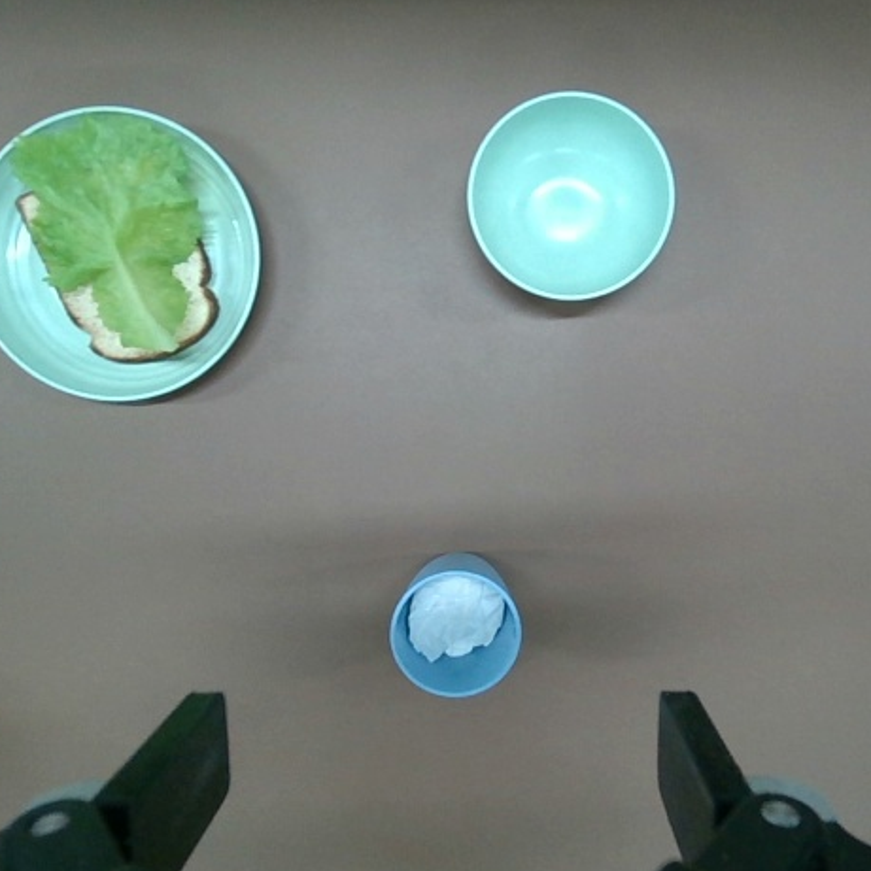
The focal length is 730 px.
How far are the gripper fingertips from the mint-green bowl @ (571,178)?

Roughly 17 in

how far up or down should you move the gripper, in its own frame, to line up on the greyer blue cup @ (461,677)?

5 in down

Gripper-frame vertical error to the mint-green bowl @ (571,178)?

8 in up

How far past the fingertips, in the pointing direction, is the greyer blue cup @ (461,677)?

Roughly 12 in

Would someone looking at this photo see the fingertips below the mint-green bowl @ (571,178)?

Yes

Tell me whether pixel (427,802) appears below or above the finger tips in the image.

Below

